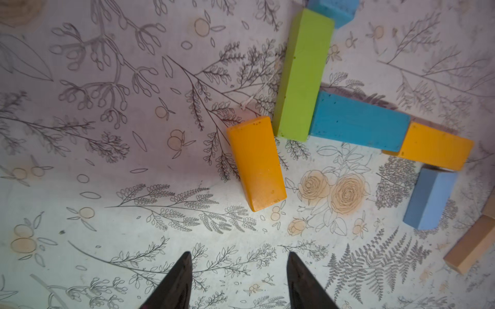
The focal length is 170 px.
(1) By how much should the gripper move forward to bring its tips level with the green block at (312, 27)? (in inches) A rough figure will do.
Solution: 3
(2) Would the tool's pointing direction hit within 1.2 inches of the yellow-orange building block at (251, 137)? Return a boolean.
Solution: False
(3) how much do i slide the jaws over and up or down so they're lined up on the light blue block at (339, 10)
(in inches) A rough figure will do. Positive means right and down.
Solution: [+2, -5]
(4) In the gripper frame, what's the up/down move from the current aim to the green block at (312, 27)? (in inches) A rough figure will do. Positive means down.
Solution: -4
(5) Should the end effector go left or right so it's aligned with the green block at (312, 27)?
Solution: right
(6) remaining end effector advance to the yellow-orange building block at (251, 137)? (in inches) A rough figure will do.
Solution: 2
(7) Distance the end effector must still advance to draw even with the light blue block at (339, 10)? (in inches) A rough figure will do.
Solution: 3
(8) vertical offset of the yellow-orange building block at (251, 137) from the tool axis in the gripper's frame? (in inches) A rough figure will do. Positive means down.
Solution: -2
